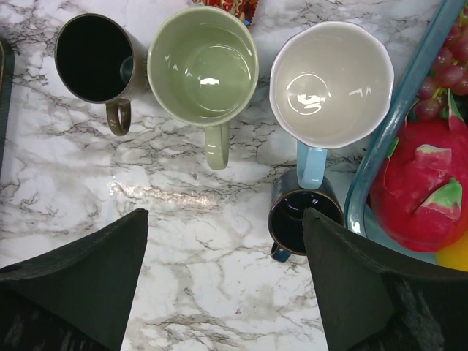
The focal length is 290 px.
Q: 4.6 cm of clearance, enough for the light blue mug at (332, 80)?
A: no
Q: What is the depth value of the light blue mug at (332, 80) in cm? Reply in plain English.
A: The light blue mug at (332, 80) appears at a camera distance of 26.5 cm.
